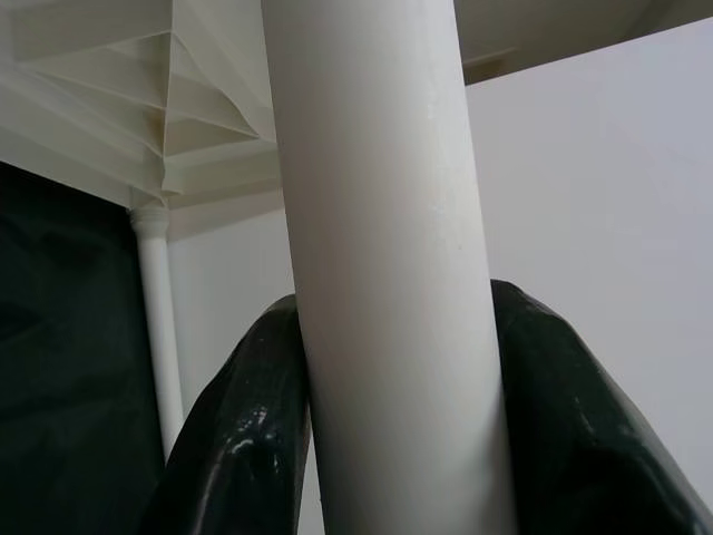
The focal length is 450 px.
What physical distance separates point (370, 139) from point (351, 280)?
21 mm

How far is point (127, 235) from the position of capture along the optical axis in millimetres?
556

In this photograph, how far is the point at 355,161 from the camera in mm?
66

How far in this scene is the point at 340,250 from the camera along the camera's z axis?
0.219ft

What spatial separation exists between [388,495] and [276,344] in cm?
2.8

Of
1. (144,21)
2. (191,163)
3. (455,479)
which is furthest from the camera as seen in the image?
(191,163)

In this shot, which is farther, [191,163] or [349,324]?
[191,163]

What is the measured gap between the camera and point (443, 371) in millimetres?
64

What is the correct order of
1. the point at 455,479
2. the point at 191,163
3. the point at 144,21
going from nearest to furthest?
the point at 455,479 → the point at 144,21 → the point at 191,163

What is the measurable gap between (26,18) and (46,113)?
0.098m

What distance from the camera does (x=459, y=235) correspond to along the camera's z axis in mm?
67

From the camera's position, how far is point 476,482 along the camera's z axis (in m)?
0.064

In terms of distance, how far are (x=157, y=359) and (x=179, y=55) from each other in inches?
15.55

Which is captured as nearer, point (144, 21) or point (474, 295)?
point (474, 295)

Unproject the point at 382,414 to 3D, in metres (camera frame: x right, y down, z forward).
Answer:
(0.004, 0.022, 0.065)

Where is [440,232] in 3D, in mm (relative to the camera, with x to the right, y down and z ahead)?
(13, -4, 66)

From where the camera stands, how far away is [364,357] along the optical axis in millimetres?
66

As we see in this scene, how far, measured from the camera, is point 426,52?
6.7cm

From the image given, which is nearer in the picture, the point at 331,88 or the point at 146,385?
the point at 331,88

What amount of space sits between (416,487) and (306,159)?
0.051 meters

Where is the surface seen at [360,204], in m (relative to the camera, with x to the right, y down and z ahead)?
(0.001, -0.008, 0.066)

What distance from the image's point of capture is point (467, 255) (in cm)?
6.8

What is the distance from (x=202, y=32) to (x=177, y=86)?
0.057 metres
